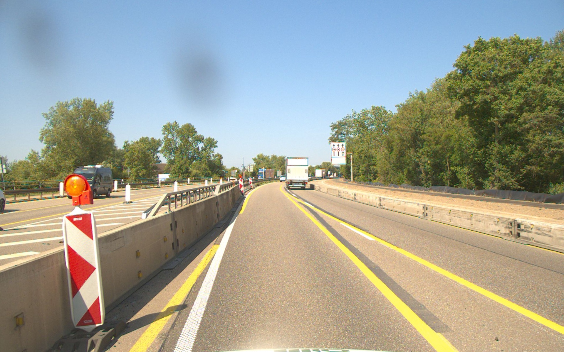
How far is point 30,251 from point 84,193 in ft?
88.9

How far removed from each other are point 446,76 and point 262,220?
24.6 metres

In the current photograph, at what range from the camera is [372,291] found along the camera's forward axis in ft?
21.2

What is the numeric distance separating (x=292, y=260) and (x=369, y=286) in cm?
226

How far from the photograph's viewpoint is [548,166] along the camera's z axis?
36314 mm

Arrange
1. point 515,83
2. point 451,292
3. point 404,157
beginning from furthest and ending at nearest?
point 404,157, point 515,83, point 451,292

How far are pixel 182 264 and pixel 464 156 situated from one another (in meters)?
33.9

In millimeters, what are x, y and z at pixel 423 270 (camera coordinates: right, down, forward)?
(2255, 1523, 7804)

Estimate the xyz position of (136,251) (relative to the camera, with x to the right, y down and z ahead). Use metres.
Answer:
(-2.09, 1.04, 6.61)

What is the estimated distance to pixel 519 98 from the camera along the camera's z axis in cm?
2932

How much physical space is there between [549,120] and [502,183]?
16.0 feet

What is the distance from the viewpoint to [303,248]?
10084mm

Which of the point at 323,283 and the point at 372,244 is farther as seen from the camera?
the point at 372,244

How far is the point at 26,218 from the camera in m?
22.1

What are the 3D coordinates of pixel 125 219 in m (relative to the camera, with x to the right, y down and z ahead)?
(-7.31, 2.02, 21.49)

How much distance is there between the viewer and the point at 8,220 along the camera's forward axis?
20923 mm

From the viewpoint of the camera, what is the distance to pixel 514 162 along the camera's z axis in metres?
31.1

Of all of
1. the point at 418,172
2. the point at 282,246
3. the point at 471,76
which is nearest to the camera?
the point at 282,246

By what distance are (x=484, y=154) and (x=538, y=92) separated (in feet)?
19.2

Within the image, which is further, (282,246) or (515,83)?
(515,83)

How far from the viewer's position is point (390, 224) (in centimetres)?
1541

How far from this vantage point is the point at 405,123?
48.6m

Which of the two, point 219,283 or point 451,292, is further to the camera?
point 219,283
